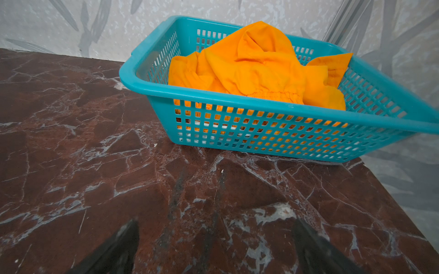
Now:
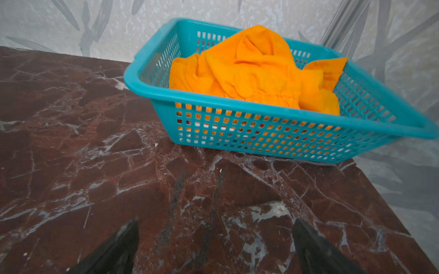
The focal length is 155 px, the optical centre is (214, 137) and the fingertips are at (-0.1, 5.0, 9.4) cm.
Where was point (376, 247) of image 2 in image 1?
[389, 251]
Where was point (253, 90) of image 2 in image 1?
[255, 87]
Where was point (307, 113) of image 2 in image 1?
[312, 108]
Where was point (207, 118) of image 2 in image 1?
[207, 116]
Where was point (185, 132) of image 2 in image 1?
[185, 132]
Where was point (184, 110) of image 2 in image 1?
[183, 108]
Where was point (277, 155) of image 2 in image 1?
[281, 154]
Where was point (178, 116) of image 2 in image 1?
[176, 114]
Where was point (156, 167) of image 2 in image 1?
[155, 168]
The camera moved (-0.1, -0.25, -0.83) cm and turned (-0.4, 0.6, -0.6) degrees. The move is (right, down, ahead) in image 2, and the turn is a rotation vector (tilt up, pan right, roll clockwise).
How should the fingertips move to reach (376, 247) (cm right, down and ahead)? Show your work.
In image 1: (389, 251)
Lens distortion: small
Without the rotation = (389, 251) rotated by (0.4, -0.6, 0.6) degrees = (383, 250)
Parallax in x = 383 − 376 = 7 px, too small to triangulate
Estimated depth ≈ 18.4 cm
Right of the camera ≈ 19.5 cm
Down from the camera ≈ 12.2 cm
Offset = (right, down, depth) − fingertips = (19.5, 12.2, 18.4) − (-0.1, 5.0, 9.4) = (19.6, 7.2, 9.0) cm
Between the fingers? no
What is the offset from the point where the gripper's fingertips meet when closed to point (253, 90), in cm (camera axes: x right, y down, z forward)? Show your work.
In image 1: (255, 87)
Lens distortion: small
Without the rotation = (255, 87) rotated by (0.4, -0.6, 0.6) degrees = (254, 86)
Parallax in y = 86 − 90 = -4 px, too small to triangulate
Estimated depth ≈ 22.8 cm
Right of the camera ≈ 5.9 cm
Down from the camera ≈ -6.6 cm
Offset = (right, down, depth) − fingertips = (5.9, -6.6, 22.8) − (-0.1, 5.0, 9.4) = (6.0, -11.6, 13.4) cm
Between the fingers? no
